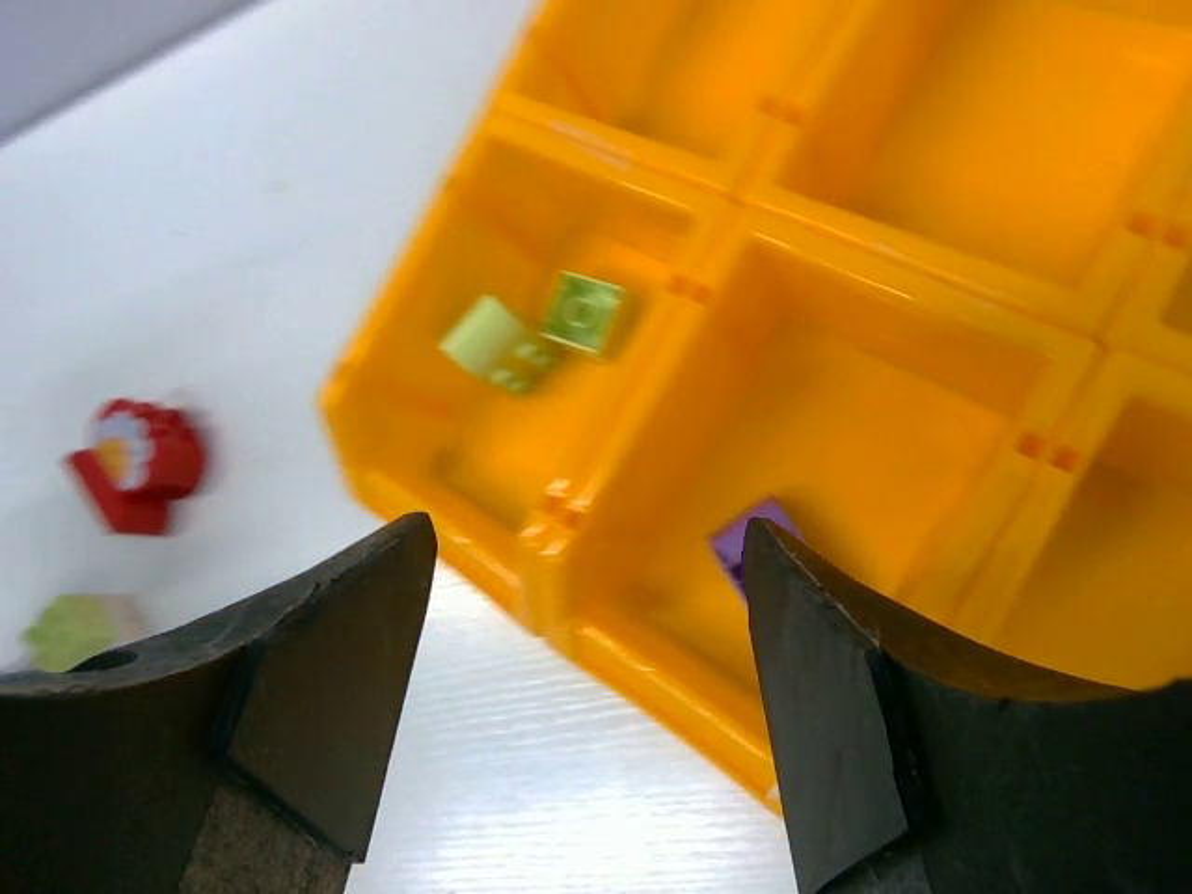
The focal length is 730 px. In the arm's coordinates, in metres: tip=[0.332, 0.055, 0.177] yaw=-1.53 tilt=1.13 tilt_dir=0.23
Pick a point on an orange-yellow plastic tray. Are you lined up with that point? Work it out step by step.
Orange-yellow plastic tray: at (982, 414)
Going straight down, the gripper lands at: (750, 568)
Offset right in the image ≈ 0.091 m
Offset up in the image ≈ 0.056 m
Image right, in the arm's axes = (cos(yaw), sin(yaw)) = (cos(-1.53), sin(-1.53)) = (0.041, -0.999)
Image up, in the arm's axes = (-sin(yaw), cos(yaw)) = (0.999, 0.041)
Move = offset right × image right + offset up × image up = 0.091 × (0.041, -0.999) + 0.056 × (0.999, 0.041) = (0.060, -0.089) m
Goal = tip + move = (0.332, 0.055) + (0.060, -0.089) = (0.392, -0.034) m
Distance to move = √(0.060² + (-0.089)²) = 0.107 m
Lined up (within 0.02 m)? 0.107 ≥ 0.02, so no
